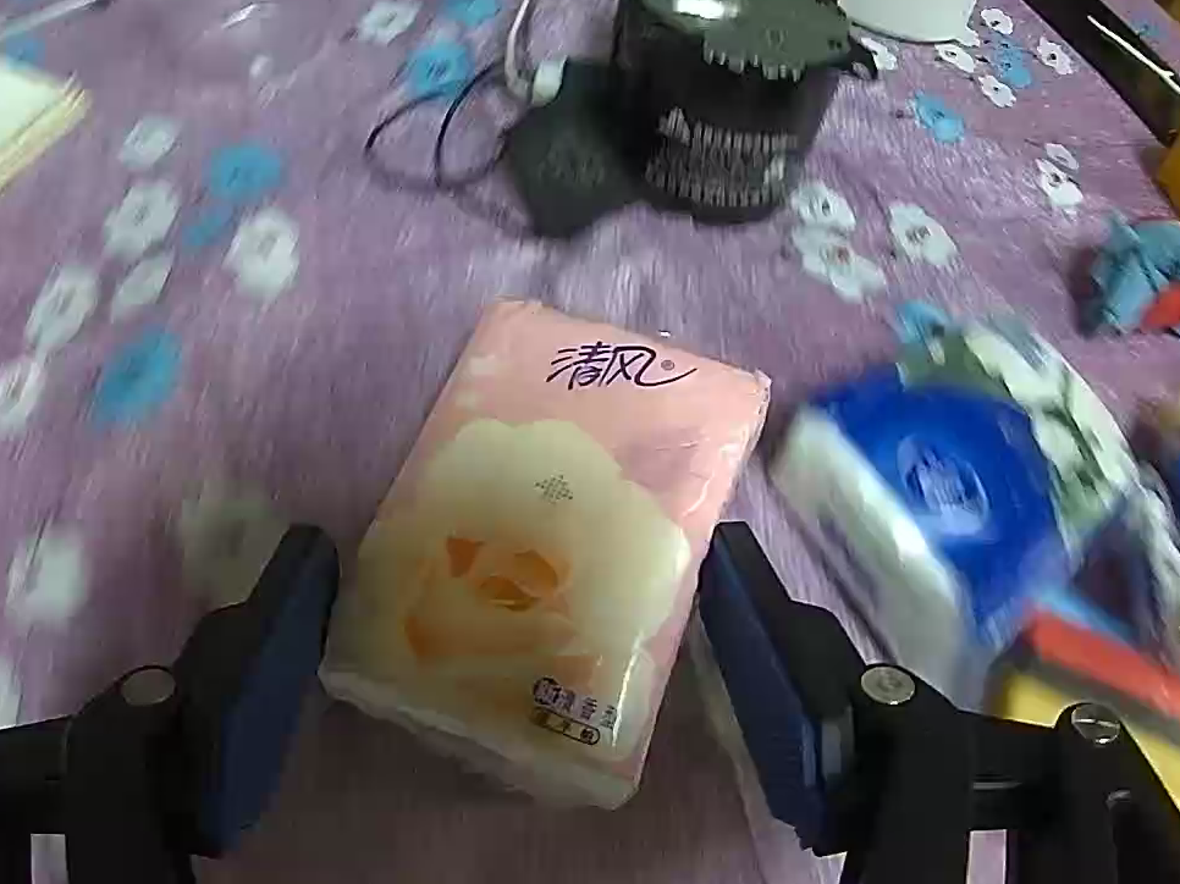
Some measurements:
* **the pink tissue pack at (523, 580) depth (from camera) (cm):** 9.8
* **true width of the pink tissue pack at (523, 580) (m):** 0.045
